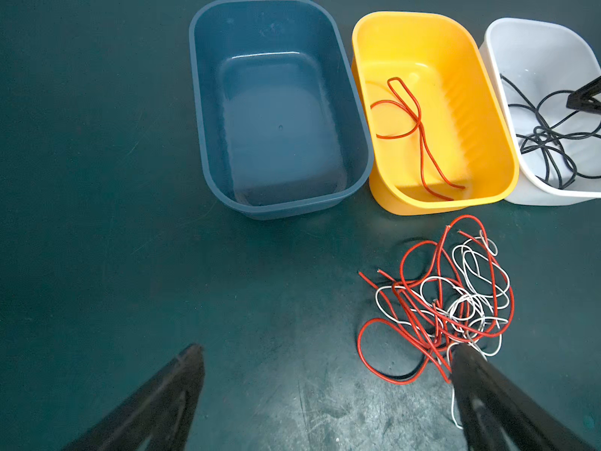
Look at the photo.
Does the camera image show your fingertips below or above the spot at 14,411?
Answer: above
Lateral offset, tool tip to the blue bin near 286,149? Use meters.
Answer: left: 0.050
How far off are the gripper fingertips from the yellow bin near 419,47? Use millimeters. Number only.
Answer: 400
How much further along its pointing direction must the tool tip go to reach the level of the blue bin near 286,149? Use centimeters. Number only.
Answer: 25.2
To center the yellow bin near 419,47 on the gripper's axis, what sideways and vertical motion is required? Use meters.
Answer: right: 0.130; up: 0.129
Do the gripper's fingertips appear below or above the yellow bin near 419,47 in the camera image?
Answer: below
